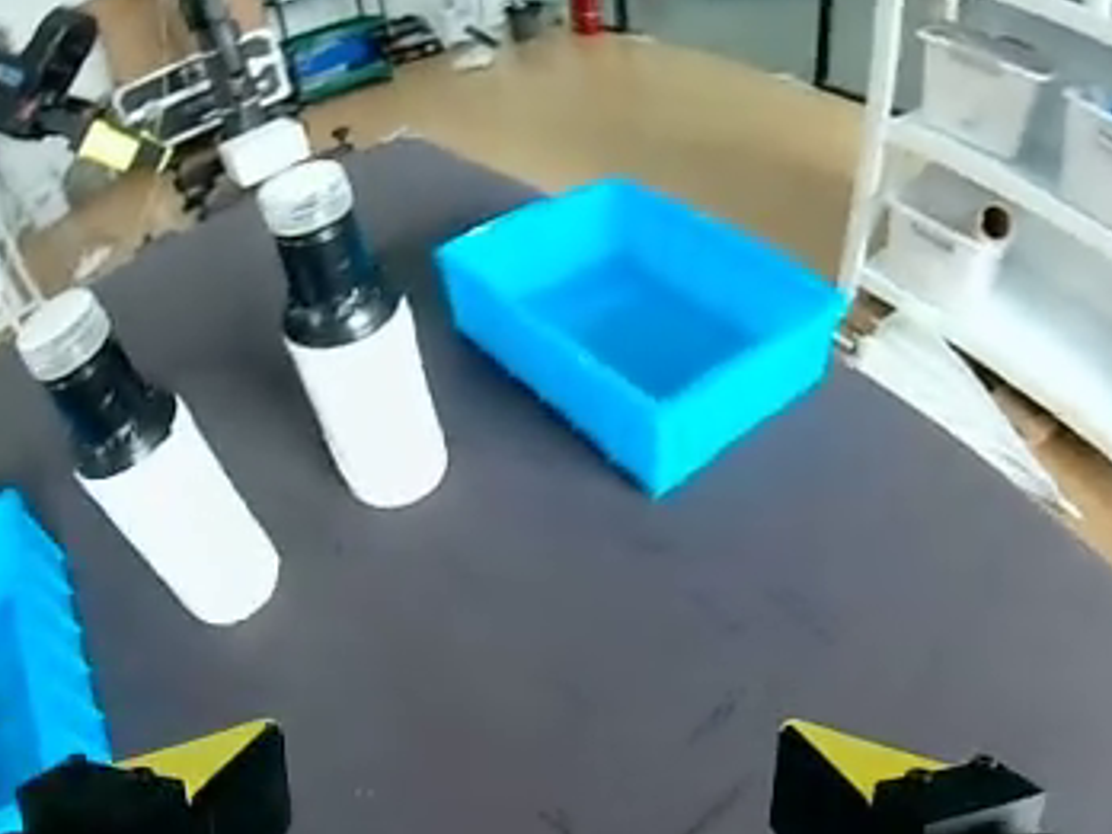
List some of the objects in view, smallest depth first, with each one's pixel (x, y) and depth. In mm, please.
black and white bottle: [142, 455]; 249 mm
black and white bottle: [353, 337]; 297 mm
blue plastic bin: [663, 330]; 473 mm
white plastic bin: [979, 87]; 1002 mm
white plastic bin: [941, 263]; 1312 mm

